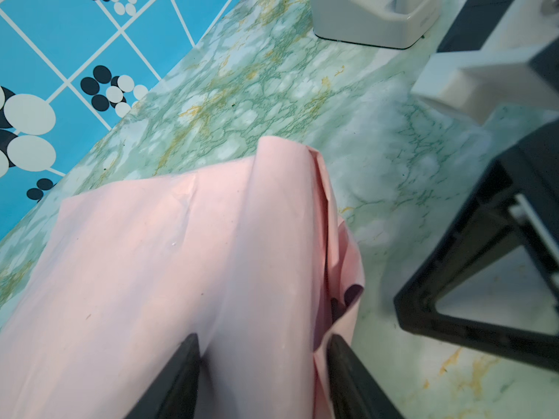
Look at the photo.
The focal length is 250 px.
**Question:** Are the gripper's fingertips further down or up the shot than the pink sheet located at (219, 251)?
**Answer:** down

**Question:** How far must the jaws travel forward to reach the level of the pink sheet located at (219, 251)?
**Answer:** 4.4 centimeters

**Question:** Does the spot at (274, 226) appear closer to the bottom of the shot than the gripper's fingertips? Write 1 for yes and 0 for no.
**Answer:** 0

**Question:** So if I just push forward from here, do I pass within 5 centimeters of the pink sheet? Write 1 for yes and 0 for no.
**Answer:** 1

